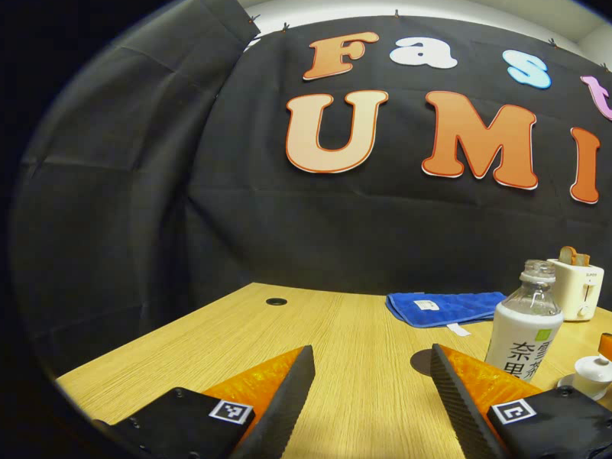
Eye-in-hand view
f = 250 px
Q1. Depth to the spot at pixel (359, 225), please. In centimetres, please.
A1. Approx. 63 centimetres.

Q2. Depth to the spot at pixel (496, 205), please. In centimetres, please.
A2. Approx. 48 centimetres.

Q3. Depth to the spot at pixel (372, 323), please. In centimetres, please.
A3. Approx. 44 centimetres.

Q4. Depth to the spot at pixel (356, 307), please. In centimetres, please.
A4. Approx. 53 centimetres.

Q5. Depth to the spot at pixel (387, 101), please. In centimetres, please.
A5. Approx. 58 centimetres.

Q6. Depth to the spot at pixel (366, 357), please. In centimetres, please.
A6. Approx. 31 centimetres.

